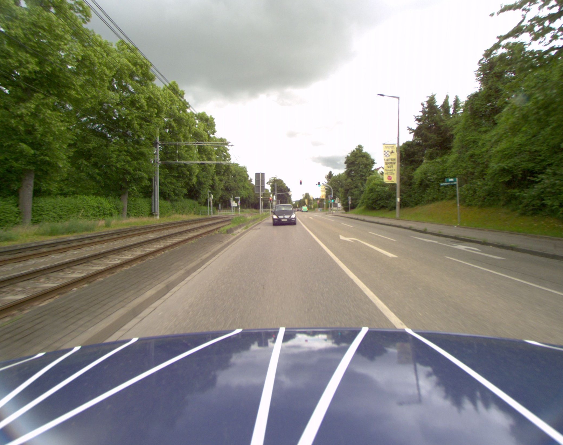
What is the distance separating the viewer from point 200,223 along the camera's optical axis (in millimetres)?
23043

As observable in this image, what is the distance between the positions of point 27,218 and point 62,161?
14.6ft

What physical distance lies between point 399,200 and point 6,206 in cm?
2589

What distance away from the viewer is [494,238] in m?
10.4

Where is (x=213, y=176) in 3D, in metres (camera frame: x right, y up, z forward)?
(-11.93, 8.05, 42.55)

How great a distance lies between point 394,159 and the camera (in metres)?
21.7

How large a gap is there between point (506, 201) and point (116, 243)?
2000cm

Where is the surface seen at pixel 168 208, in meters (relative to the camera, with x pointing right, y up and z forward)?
(-12.79, 1.68, 27.77)

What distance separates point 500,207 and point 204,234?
17239mm

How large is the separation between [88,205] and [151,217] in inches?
321

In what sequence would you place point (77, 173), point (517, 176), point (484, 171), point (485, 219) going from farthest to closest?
point (77, 173) > point (484, 171) > point (485, 219) > point (517, 176)

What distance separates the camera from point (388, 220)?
2218 centimetres

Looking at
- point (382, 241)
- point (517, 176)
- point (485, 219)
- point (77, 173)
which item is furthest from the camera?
point (77, 173)

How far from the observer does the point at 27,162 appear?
39.6 feet

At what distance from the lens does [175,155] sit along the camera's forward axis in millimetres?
26947

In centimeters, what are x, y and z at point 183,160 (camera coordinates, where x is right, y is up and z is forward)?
(-1108, 697, 2717)

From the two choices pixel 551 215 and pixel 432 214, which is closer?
pixel 551 215

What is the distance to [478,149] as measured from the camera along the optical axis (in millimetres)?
16575

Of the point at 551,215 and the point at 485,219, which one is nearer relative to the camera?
the point at 551,215

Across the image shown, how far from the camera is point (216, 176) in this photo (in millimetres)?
42543

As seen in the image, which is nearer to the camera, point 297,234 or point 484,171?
point 297,234

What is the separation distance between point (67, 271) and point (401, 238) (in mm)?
12045

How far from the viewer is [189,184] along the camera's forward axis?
32.6 meters
